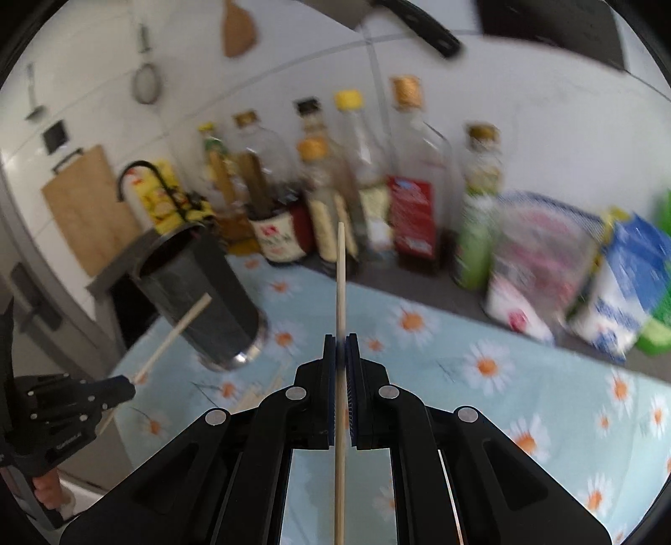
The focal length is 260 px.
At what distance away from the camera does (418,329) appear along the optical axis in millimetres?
289

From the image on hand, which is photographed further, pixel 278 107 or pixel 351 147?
pixel 278 107

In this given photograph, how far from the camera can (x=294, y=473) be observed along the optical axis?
0.641 ft

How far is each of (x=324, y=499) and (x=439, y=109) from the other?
424 millimetres

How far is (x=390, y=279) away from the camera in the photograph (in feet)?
1.184

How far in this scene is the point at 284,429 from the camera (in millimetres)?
62

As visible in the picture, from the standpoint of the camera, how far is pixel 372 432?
0.066m

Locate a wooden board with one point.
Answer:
(88, 206)

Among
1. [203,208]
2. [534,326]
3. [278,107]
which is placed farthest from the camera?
[203,208]

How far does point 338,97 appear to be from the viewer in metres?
0.242

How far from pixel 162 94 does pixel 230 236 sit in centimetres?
57.8

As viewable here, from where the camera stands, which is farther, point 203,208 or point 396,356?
point 203,208

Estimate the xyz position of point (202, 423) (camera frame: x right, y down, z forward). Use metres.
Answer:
(-0.039, 0.043, 0.060)

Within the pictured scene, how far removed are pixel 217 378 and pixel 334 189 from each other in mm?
283

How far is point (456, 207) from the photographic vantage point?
313 mm

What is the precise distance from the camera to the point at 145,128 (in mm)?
588

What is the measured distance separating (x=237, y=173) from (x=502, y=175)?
38.9 centimetres

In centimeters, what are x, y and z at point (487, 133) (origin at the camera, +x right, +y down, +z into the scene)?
(14.5, -13.8, 18.4)
